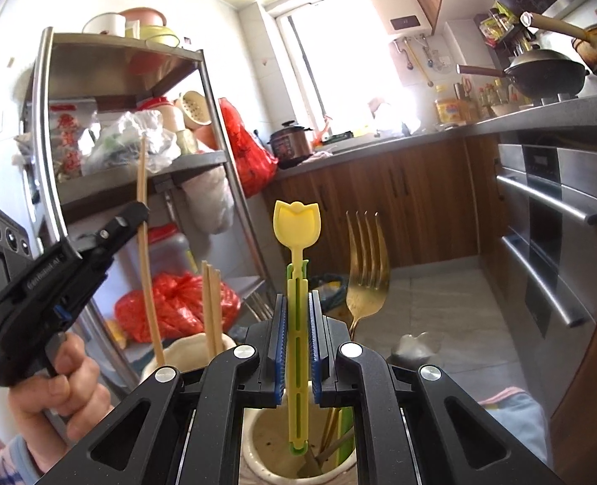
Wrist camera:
Estimate the true distance between the spot at pixel (249, 150) and the spot at pixel (188, 100). Reply in plain English. -> Straight-line distance, the spot at pixel (249, 150) to the spot at pixel (188, 100): 1.4 ft.
Do you think the spot at pixel (188, 100) or the spot at pixel (269, 218) is closer to the camera? Answer in a sentence. -> In the depth comparison of the spot at pixel (188, 100) and the spot at pixel (269, 218), the closer one is the spot at pixel (188, 100).
The spot at pixel (459, 96) and the spot at pixel (516, 296): which of them is farther from the lens? Answer in a sentence. -> Between the spot at pixel (516, 296) and the spot at pixel (459, 96), the one that lies farther from the camera is the spot at pixel (459, 96).
Of the two, the spot at pixel (260, 135) and the spot at pixel (369, 183), which one is farther back? Answer in a sentence. -> Of the spot at pixel (260, 135) and the spot at pixel (369, 183), the one sitting further away is the spot at pixel (260, 135).
From this vantage point, how far off is the spot at pixel (249, 150)? Answer in a sentence. -> By my estimate, the spot at pixel (249, 150) is 4.1 ft from the camera.
what is distance between the spot at pixel (369, 183) and the spot at pixel (459, 96)
Answer in a sentence. -> A string stretched from the spot at pixel (369, 183) to the spot at pixel (459, 96) would measure 3.0 ft.
How far is it from the spot at pixel (260, 135) over to the spot at pixel (516, 296)? Answer in a sentence. -> The segment joining the spot at pixel (260, 135) and the spot at pixel (516, 296) has a length of 5.6 ft.
